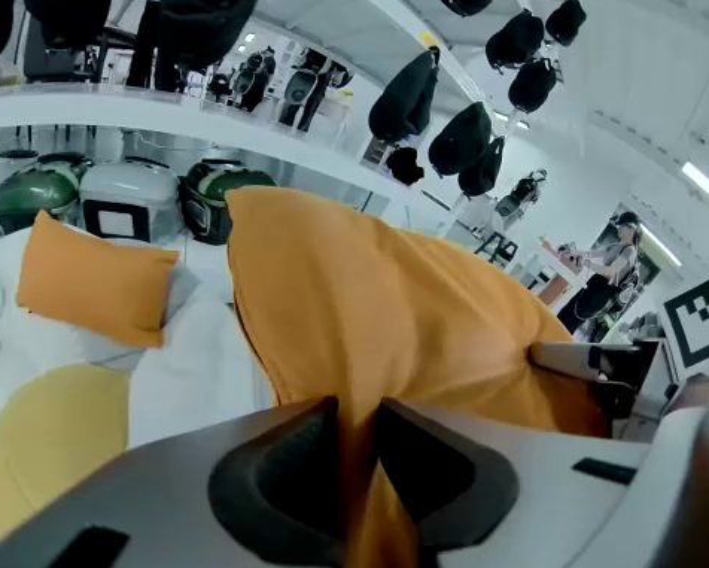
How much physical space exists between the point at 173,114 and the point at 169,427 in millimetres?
532

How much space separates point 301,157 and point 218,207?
14.88 inches

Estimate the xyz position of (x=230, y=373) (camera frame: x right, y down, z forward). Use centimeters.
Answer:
(-23.9, 17.1, 38.5)

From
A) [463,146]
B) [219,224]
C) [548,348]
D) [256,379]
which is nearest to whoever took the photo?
[548,348]

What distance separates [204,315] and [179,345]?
0.083 meters

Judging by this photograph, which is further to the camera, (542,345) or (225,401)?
(225,401)

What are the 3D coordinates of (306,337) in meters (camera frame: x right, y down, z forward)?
(-0.025, 0.028, 0.114)

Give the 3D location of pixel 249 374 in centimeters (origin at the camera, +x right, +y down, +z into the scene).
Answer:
(-20.9, 18.1, 40.7)

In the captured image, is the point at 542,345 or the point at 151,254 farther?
the point at 151,254

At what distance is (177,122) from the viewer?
0.297 meters

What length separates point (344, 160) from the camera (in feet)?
1.750

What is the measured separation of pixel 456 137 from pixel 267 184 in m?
0.666

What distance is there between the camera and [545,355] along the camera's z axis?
0.517ft

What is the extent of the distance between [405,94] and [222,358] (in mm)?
673

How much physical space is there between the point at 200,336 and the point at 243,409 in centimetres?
16.8

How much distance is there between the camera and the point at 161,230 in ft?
1.895

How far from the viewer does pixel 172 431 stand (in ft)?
0.847

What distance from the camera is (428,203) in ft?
2.639

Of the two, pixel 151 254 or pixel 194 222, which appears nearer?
pixel 151 254

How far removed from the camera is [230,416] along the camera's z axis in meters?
0.330

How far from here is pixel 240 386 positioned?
0.381m

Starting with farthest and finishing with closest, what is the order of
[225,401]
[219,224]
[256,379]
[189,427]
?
[219,224] > [256,379] > [225,401] > [189,427]

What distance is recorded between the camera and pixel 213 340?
405 mm
